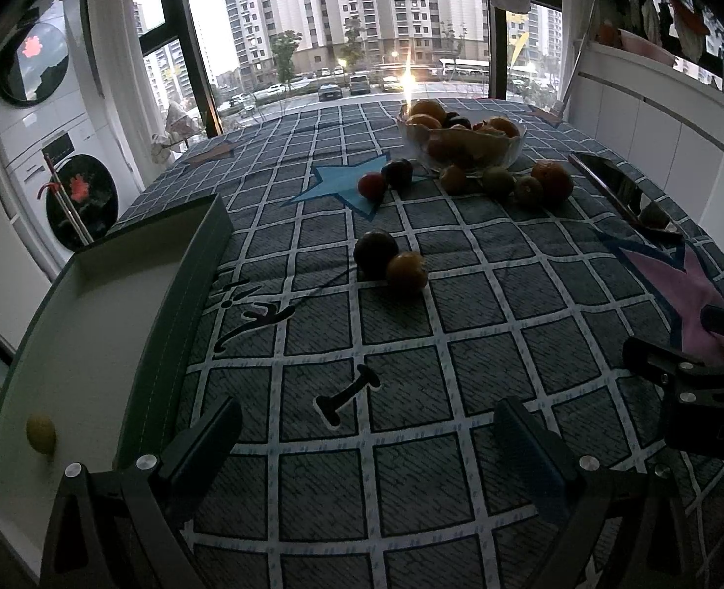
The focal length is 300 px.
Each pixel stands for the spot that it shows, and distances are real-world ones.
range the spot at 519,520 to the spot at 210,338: 6.7in.
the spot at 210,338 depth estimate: 6.0in.
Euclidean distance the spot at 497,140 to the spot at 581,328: 6.4in.
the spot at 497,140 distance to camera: 8.1in.
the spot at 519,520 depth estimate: 3.0in.
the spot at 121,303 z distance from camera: 7.5in.
